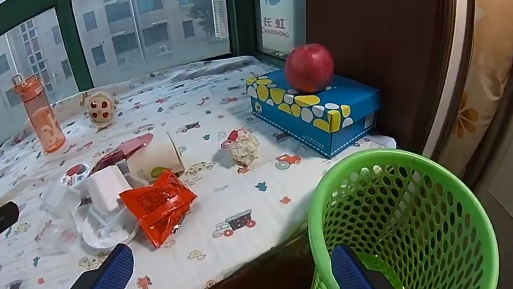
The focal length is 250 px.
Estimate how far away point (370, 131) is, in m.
0.42
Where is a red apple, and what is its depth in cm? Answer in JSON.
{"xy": [310, 67], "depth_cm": 34.7}
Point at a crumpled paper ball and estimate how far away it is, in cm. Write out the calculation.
Pixel: (242, 145)
Opposite edges: (229, 135), (256, 157)
Span in pixels = sqrt((256 - 229)^2 + (157 - 135)^2) = 35 px
True span ≈ 5.5 cm
Depth = focal length * true span / span in pixels = 250 * 5.5 / 35 = 39.3 cm
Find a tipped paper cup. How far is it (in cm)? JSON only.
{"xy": [159, 155], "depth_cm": 36.8}
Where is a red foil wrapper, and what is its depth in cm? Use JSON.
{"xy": [159, 207], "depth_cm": 30.5}
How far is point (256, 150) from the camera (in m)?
0.40
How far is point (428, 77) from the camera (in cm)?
27.6
